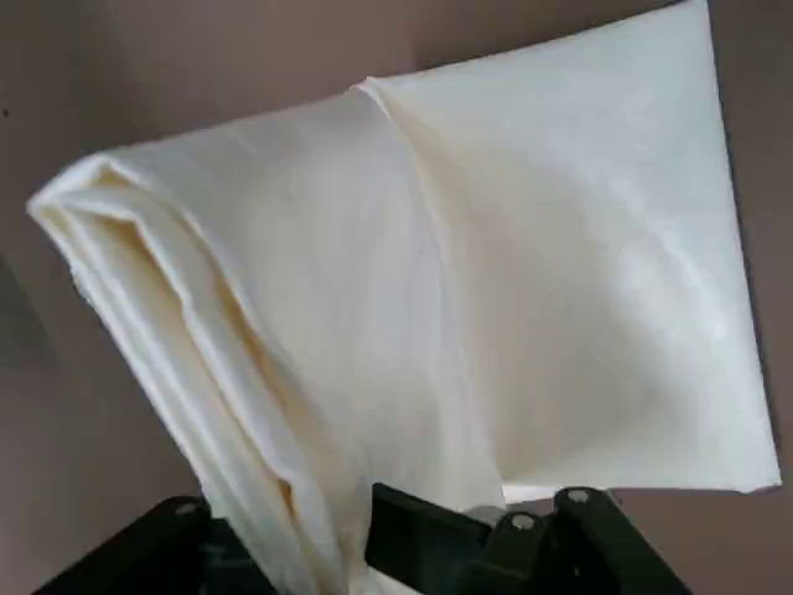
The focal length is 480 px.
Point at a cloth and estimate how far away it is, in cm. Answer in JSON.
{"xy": [558, 249], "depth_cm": 25.7}
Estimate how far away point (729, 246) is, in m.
0.240
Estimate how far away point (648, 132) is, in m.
0.234
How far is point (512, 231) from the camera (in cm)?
25.6
